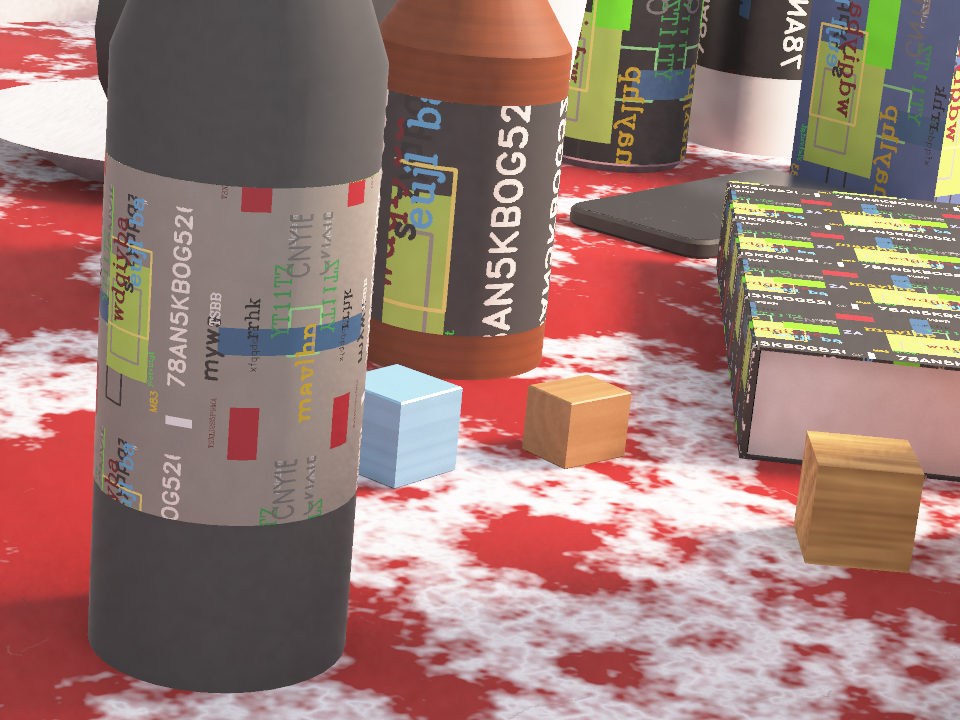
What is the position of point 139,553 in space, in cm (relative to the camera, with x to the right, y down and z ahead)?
(-7.5, 4.2, 47.4)

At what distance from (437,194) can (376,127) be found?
22.9 centimetres

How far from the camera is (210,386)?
45.8 centimetres

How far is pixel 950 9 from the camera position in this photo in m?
0.971

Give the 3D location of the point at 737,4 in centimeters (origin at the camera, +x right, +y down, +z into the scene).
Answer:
(13.0, -17.9, 109.4)

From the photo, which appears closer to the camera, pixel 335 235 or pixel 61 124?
pixel 335 235

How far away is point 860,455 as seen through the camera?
0.586 metres

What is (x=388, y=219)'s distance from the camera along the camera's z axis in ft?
2.307

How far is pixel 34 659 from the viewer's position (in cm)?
48.8

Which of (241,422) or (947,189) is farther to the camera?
(947,189)

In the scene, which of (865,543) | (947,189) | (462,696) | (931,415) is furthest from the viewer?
(947,189)

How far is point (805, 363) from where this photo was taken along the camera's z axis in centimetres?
65.2

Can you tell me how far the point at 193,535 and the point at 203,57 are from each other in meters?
0.104

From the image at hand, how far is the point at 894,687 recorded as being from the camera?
0.514m

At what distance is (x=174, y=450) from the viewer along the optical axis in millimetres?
464

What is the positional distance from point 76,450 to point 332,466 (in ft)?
0.532

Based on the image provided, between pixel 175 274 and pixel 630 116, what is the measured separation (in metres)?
0.601

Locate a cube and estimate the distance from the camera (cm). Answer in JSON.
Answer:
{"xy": [408, 426], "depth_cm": 60.6}
